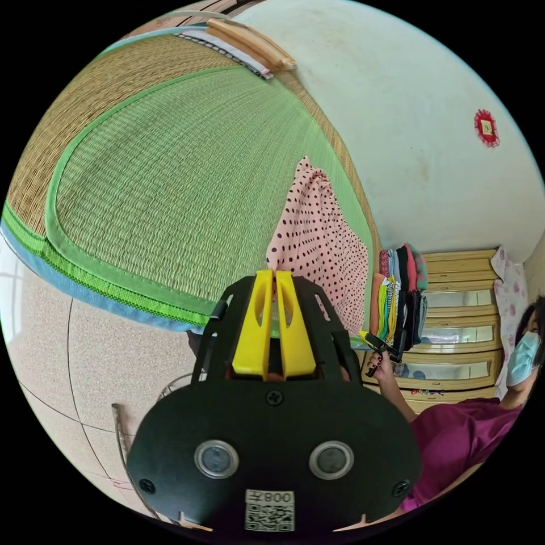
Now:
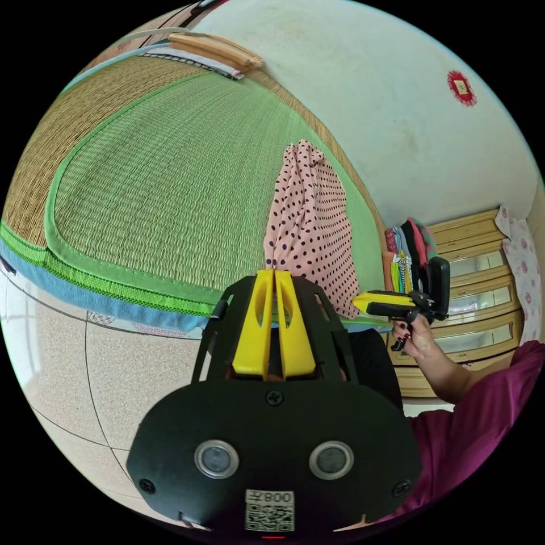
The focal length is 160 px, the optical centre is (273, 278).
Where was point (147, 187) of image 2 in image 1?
[155, 187]
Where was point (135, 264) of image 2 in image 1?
[135, 268]
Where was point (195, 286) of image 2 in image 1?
[191, 296]
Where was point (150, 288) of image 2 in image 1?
[147, 293]
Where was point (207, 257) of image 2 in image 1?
[206, 268]
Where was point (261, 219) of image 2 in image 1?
[263, 233]
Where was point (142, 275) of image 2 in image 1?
[141, 280]
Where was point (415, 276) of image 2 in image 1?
[402, 302]
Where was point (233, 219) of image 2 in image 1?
[235, 231]
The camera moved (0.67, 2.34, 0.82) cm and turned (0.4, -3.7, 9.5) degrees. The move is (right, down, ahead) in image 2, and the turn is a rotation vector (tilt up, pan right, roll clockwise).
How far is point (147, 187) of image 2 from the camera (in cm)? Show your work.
Match in image 1: (155, 187)
Lens distortion: too large to triangulate
Estimated depth: about 11.5 cm
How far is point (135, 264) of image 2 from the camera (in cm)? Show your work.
Match in image 1: (135, 268)
Lens distortion: too large to triangulate
Estimated depth: about 10.5 cm
